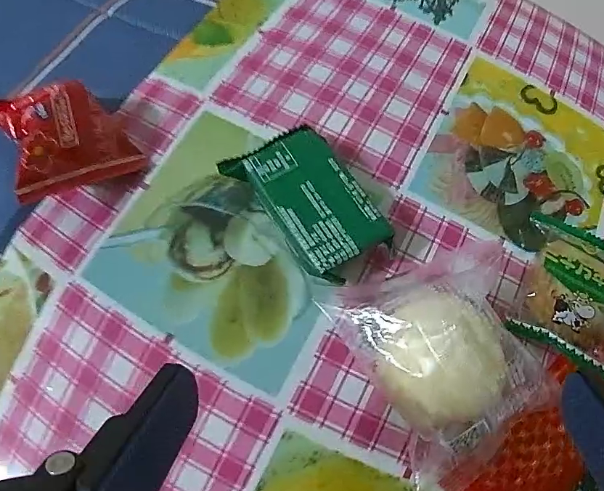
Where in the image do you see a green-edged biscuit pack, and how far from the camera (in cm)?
(576,304), 18.2 cm

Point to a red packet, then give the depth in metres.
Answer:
(64,141), 0.199 metres

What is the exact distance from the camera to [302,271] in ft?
0.71

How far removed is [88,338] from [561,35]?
1.213ft

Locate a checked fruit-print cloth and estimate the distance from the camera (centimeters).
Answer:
[401, 57], 26.2 centimeters

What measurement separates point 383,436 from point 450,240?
105 millimetres

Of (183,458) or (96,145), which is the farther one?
(96,145)

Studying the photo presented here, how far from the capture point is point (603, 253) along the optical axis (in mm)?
195

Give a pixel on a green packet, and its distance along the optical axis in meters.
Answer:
[314,206], 0.200 meters

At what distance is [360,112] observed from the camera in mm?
247

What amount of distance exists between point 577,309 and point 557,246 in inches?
1.37

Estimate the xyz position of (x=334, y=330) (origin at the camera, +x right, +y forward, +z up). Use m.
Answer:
(0.015, 0.205, -0.040)

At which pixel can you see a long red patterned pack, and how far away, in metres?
[521,460], 0.171 metres

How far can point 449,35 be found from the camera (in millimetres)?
267

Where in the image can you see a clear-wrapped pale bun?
(441, 362)

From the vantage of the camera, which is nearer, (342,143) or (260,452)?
(260,452)

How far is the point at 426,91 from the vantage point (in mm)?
253

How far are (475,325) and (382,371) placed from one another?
4.1cm

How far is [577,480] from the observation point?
0.546ft

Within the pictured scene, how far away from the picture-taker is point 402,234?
0.22 meters

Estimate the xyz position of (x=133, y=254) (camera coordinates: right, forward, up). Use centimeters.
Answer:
(-8.6, 21.5, -0.5)

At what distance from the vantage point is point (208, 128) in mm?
244

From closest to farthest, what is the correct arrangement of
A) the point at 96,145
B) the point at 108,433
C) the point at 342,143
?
the point at 108,433, the point at 96,145, the point at 342,143
